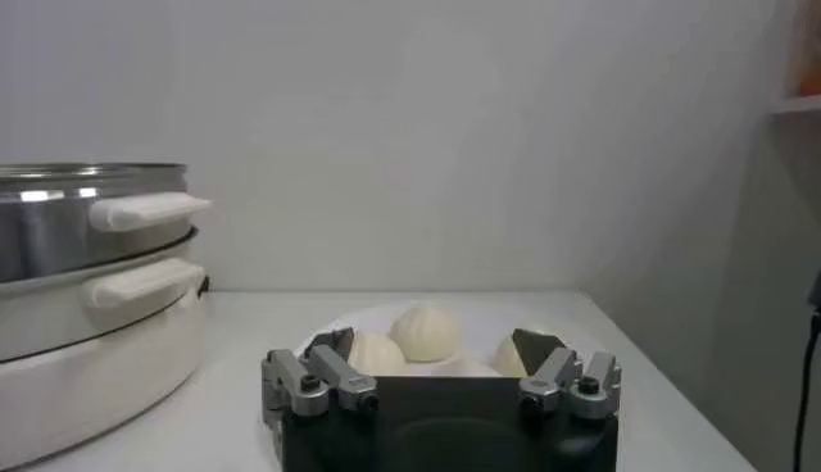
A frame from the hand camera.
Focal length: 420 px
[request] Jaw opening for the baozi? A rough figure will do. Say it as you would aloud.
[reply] Seventy-two millimetres
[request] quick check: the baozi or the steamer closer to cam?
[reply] The steamer
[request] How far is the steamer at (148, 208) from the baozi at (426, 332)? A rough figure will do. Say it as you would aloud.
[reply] Two hundred sixty-nine millimetres
